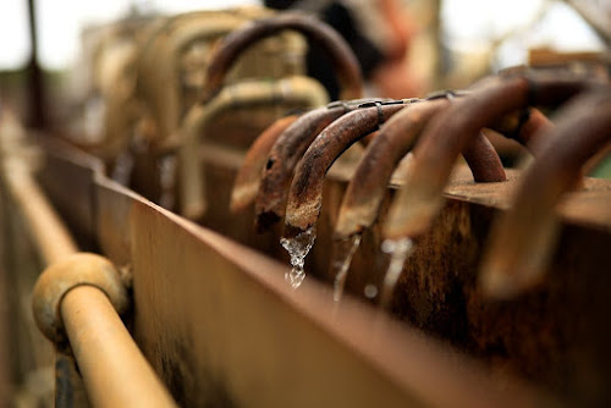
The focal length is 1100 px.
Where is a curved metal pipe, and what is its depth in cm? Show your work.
Location: (460, 136)
Endpoints: (384, 226), (545, 72)
Span in pixels = sqrt((545 - 384)^2 + (226 - 72)^2) = 223 px
Real span: about 22.0 cm
Depth = focal length * real span / span in pixels = 1100 * 22.0 / 223 = 108.5 cm
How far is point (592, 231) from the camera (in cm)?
110.5
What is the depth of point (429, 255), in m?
1.439
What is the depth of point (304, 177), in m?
1.297
